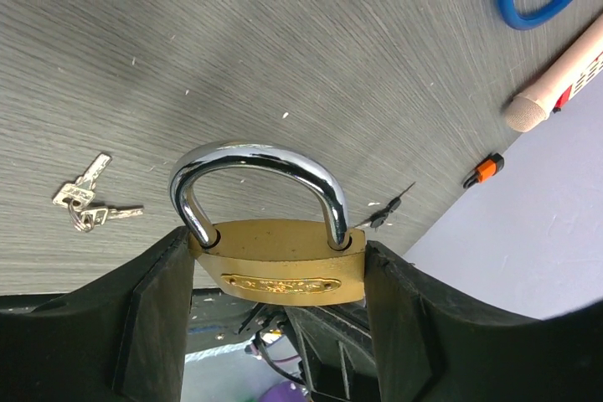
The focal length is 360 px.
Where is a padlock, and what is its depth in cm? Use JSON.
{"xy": [275, 261], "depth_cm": 13.1}
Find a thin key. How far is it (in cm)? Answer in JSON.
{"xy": [100, 213], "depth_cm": 22.7}
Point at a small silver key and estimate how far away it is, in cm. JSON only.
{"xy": [76, 192], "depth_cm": 20.9}
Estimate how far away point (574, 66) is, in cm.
46.5
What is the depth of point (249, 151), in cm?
10.1
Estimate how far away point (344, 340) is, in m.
0.183
